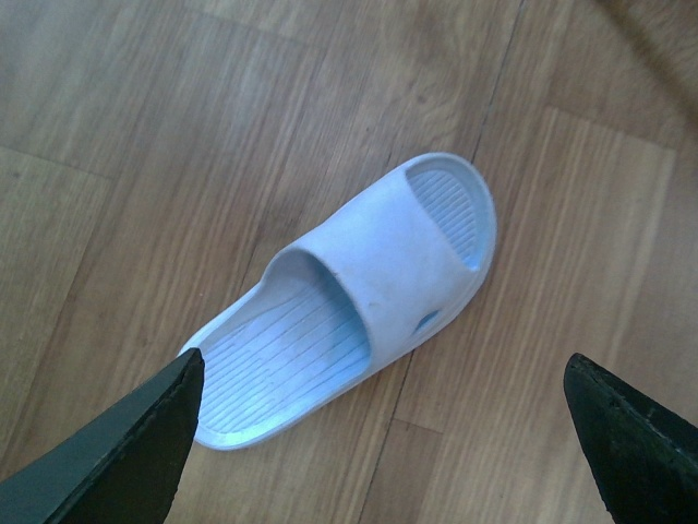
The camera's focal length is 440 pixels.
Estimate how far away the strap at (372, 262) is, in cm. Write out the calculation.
Physical span ≈ 8.0 cm
Opposite edges: (336, 213), (418, 325)
Span in pixels = √((418 − 336)² + (325 − 213)²) = 139 px
Distance from the camera = focal length × physical span ÷ span in pixels = 440 × 8.0 ÷ 139 = 25.3 cm
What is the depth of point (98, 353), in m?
0.281
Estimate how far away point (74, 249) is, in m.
0.286
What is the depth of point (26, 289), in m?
0.283
